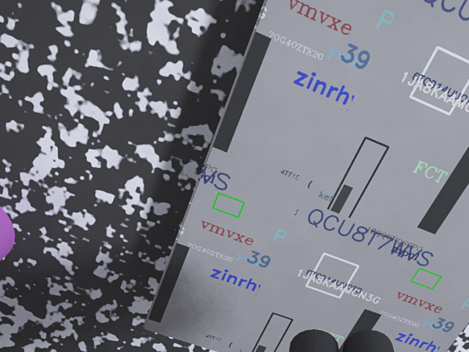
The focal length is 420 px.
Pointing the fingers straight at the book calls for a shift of 0.9 in right and 1.0 in up.
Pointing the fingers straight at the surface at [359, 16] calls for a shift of 0.4 in right and 3.3 in up.
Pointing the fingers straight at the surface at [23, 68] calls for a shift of 5.4 in left and 2.5 in up.
